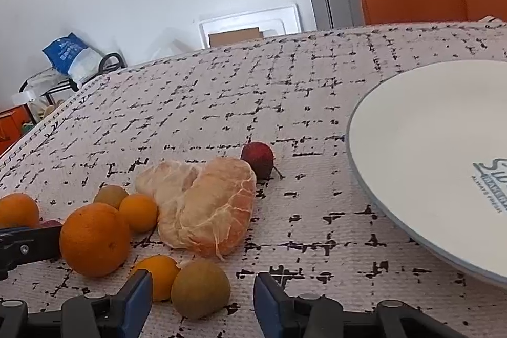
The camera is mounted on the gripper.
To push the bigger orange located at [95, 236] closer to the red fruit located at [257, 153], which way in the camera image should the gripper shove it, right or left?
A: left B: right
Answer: B: right
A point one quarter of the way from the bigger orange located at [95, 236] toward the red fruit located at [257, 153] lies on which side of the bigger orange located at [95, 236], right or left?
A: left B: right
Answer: B: right
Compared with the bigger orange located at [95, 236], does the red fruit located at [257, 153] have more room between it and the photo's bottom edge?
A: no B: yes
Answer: B: yes
